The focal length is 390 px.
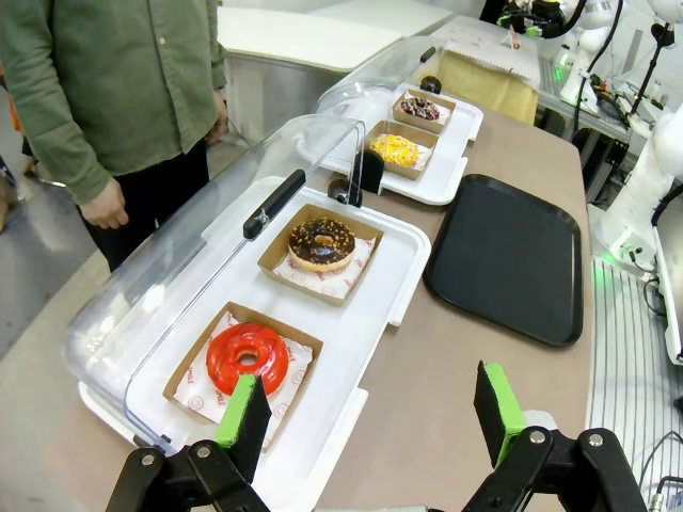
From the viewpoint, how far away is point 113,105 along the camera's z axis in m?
0.549

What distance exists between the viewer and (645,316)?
2.400 ft

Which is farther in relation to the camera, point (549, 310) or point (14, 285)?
point (14, 285)

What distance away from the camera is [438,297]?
21.00 inches

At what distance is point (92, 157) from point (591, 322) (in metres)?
0.858

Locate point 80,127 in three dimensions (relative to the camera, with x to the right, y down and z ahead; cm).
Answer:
(-46.9, -24.2, 55.5)

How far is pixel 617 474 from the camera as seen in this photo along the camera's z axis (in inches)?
2.67

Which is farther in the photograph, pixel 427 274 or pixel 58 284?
pixel 58 284

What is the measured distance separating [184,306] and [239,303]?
186mm

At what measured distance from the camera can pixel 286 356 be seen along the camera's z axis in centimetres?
41.5

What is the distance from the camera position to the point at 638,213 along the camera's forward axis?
73.9cm

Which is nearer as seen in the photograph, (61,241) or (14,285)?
(14,285)

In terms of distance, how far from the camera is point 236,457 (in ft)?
0.326

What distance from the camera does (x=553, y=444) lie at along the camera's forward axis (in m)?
0.085

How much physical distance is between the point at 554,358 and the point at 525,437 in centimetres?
47.2

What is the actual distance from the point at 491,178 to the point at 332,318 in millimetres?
463

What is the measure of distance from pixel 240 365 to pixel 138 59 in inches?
20.71

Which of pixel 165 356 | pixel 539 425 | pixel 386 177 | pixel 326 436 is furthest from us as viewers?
pixel 386 177

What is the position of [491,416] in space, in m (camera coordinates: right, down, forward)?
(0.049, 0.050, 0.112)

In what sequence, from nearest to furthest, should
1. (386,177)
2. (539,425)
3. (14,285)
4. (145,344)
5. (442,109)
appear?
(539,425) < (145,344) < (386,177) < (442,109) < (14,285)

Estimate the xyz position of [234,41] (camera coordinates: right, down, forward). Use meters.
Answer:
(-0.387, -0.799, 1.207)

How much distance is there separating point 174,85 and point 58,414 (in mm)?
1224

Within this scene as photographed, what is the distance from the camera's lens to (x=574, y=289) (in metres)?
0.568
